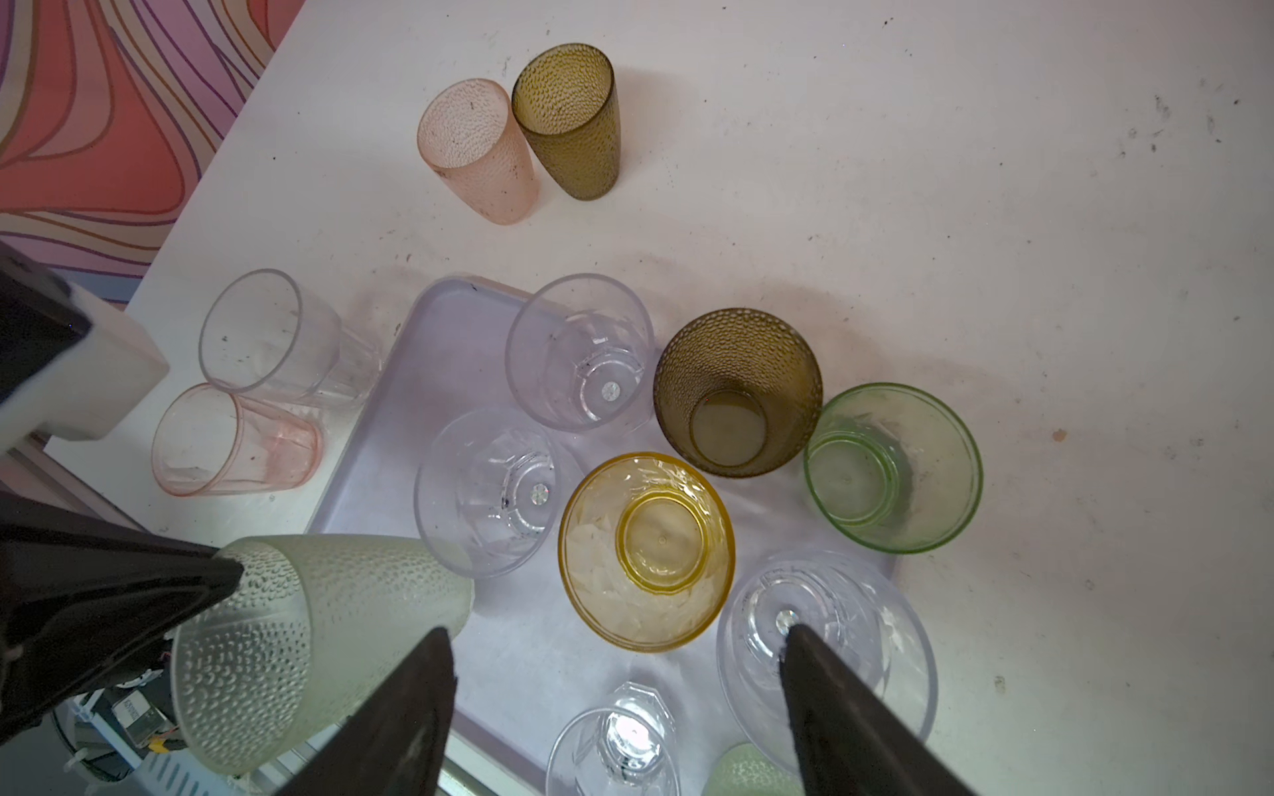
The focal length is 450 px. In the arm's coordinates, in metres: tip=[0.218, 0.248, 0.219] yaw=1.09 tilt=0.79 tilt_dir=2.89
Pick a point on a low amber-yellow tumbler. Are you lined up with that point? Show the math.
Low amber-yellow tumbler: at (647, 551)
Spot straight below the gripper: (679, 577)
Error right in the picture: about -0.019 m
Error up in the picture: about 0.015 m
Picture right, in the arm's axes = (cos(yaw), sin(yaw)) = (cos(1.09), sin(1.09)) = (0.462, 0.887)
Picture up, in the arm's axes = (-sin(yaw), cos(yaw)) = (-0.887, 0.462)
Move = error right * picture right + error up * picture up = -0.019 * (0.462, 0.887) + 0.015 * (-0.887, 0.462) = (-0.022, -0.010) m
New position = tip + move = (0.218, 0.248) + (-0.022, -0.010) = (0.196, 0.238) m
Distance to move = sqrt((-0.022)^2 + (-0.010)^2) = 0.024 m
Lined up (within 0.02 m)? 0.024 >= 0.02, so no
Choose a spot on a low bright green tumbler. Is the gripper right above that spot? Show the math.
Low bright green tumbler: at (893, 468)
Spot straight below the gripper: (679, 577)
Error right in the picture: about 0.130 m
Error up in the picture: about 0.058 m
Picture right, in the arm's axes = (cos(yaw), sin(yaw)) = (cos(1.09), sin(1.09)) = (0.462, 0.887)
Picture up, in the arm's axes = (-sin(yaw), cos(yaw)) = (-0.887, 0.462)
Move = error right * picture right + error up * picture up = 0.130 * (0.462, 0.887) + 0.058 * (-0.887, 0.462) = (0.009, 0.142) m
New position = tip + move = (0.218, 0.248) + (0.009, 0.142) = (0.227, 0.390) m
Distance to move = sqrt(0.009^2 + 0.142^2) = 0.142 m
Lined up (within 0.02 m)? 0.142 >= 0.02, so no
